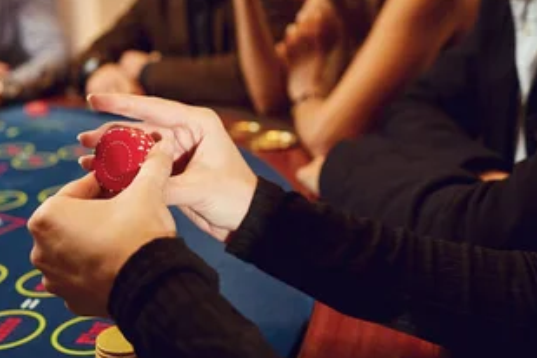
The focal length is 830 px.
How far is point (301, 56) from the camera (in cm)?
111.7
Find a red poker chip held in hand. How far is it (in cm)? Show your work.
Position in the image: (120, 157)
Opposite edges: (103, 188), (136, 129)
Apparent size = sqrt((136 - 103)**2 + (188 - 129)**2) = 68 px
Physical size ~ 4.2 cm
Depth = focal length * physical size / apparent size = 830 * 4.2 / 68 = 51.3 cm
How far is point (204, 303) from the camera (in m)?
0.401
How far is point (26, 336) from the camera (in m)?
0.567
